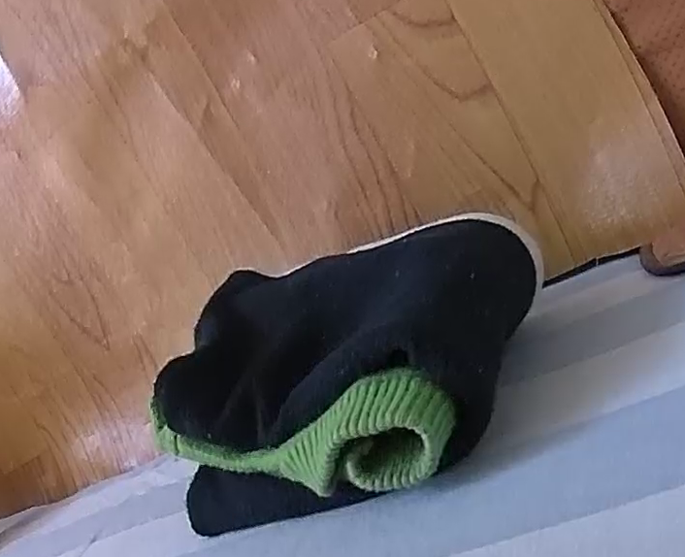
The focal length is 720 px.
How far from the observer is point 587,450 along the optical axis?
0.736ft

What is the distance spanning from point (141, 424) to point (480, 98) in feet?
1.24

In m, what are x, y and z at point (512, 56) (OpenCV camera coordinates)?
(0.102, -0.142, 0.434)

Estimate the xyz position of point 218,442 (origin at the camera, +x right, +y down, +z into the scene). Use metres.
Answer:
(-0.054, 0.069, 0.303)

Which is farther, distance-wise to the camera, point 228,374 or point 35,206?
point 35,206

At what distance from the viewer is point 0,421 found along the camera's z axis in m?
0.65

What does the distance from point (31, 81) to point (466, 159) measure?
1.163 feet

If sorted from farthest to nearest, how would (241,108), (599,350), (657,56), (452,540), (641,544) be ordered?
(241,108) → (657,56) → (599,350) → (452,540) → (641,544)

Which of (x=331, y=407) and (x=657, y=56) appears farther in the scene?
(x=657, y=56)

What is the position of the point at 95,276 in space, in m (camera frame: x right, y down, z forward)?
(-0.201, -0.008, 0.570)

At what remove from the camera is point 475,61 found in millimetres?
442

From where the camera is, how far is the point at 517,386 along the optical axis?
12.07 inches

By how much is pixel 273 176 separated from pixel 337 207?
0.05m

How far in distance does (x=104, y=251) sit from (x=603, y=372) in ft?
1.36

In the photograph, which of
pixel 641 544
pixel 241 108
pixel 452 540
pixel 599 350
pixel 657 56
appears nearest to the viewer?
pixel 641 544

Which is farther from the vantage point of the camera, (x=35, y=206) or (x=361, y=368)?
(x=35, y=206)

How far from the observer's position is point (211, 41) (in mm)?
491

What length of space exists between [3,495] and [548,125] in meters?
0.62

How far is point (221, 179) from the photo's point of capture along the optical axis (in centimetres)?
51.5

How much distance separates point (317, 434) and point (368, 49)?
11.77 inches

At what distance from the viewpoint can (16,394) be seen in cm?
63.2

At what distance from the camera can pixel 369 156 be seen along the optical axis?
0.48 m

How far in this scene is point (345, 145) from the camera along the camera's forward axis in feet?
1.58
